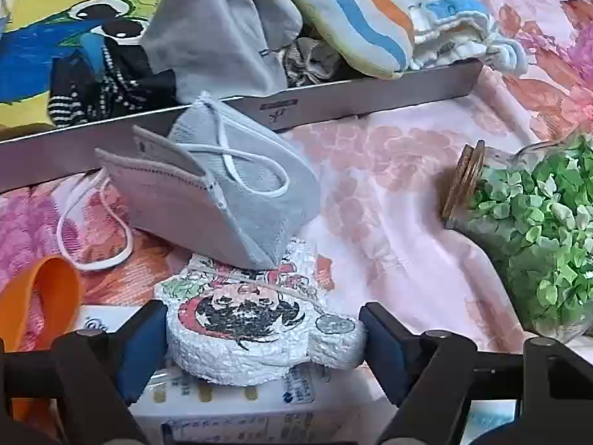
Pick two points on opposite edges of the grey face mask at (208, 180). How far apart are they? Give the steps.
Real span ≈ 12.2 cm
Endpoints: (84, 182), (317, 179)
Span in pixels = √((317 − 84)² + (182 − 179)²) = 233 px
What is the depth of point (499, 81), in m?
0.35
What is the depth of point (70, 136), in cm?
22.4
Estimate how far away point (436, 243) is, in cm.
25.9
